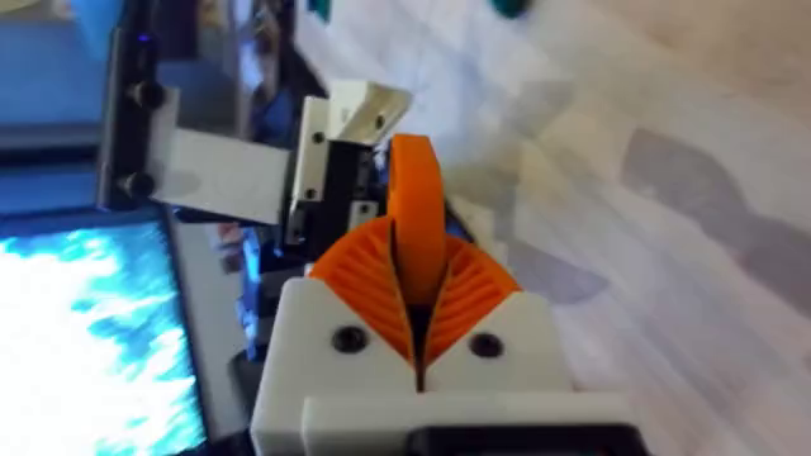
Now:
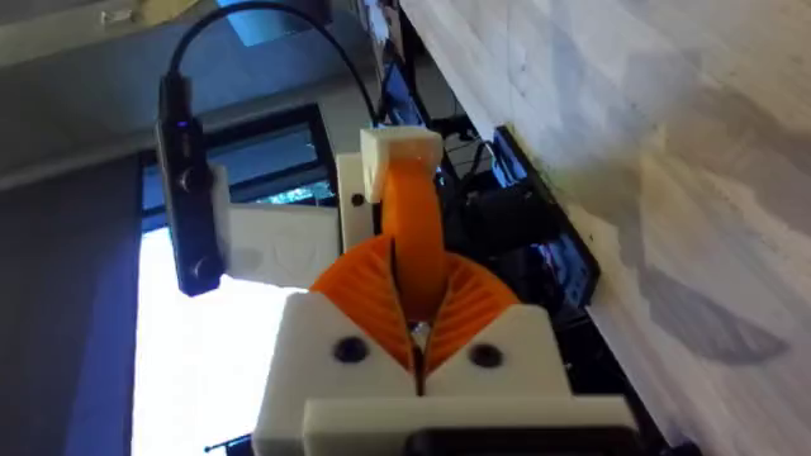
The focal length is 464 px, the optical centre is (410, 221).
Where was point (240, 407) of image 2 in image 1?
out of view
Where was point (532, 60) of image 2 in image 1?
[437, 83]
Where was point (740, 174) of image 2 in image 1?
[593, 146]
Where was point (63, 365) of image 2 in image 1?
out of view
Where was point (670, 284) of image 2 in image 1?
[534, 246]
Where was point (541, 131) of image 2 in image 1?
[436, 136]
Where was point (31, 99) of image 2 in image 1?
out of view
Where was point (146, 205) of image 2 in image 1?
out of view
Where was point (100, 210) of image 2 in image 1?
out of view
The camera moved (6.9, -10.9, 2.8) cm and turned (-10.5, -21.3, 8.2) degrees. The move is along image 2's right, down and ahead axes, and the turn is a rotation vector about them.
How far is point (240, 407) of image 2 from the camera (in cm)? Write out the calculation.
Match in image 1: out of view, so can't triangulate
Depth ≈ 182.8 cm
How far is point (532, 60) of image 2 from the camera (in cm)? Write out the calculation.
Match in image 1: (437, 83)
Lens distortion: small
Without the rotation = (437, 83) rotated by (10.5, 21.3, -8.2) degrees = (601, -52)
Parallax in y = -52 − 60 = -112 px
Pixels from centre = -52 − 221 = -273 px
Depth = (focal length × move down − pixels from centre × move ahead) / parallax = (464 × (-10.9) − (-273) × 2.8) / (-112) = (-5057.6 − (-764.4)) / (-112) = -4293.2 / (-112) = 38.3 cm
